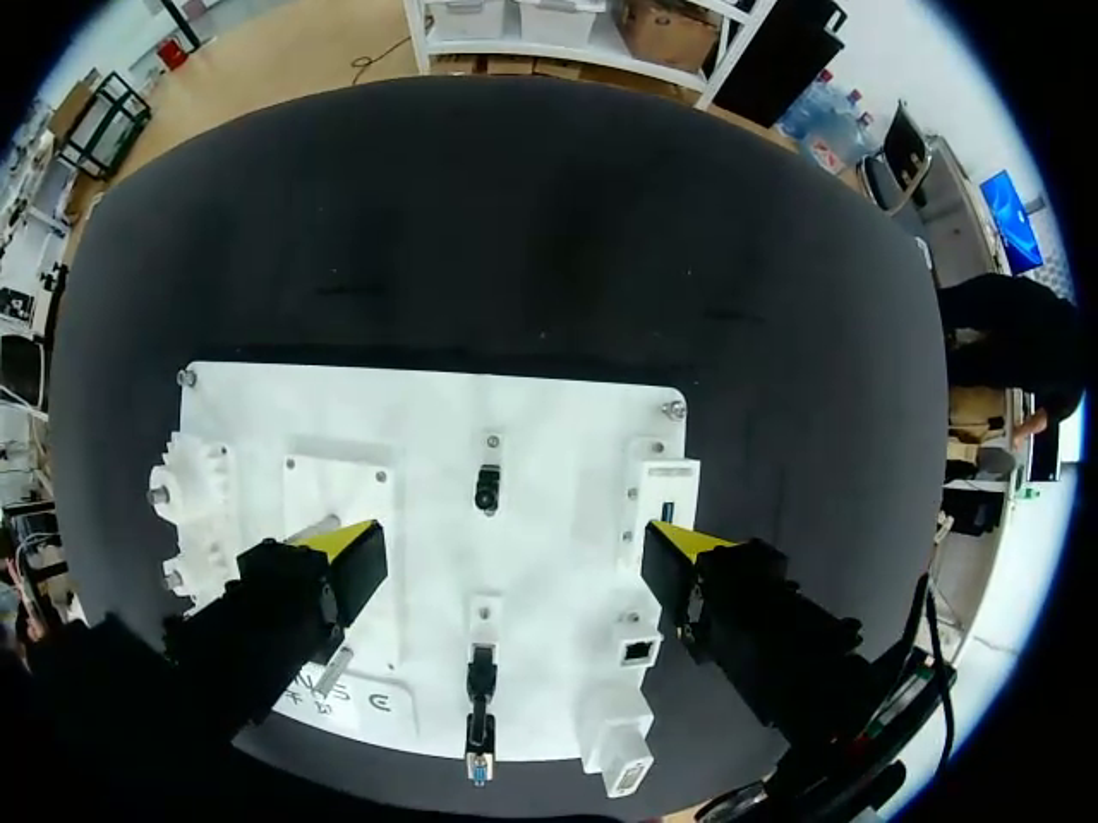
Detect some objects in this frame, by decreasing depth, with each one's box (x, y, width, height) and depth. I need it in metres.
white board: [180, 362, 518, 399], 0.161 m
white plastic connector: [468, 593, 35, 65], 0.156 m
white plastic connector: [612, 612, 50, 57], 0.145 m

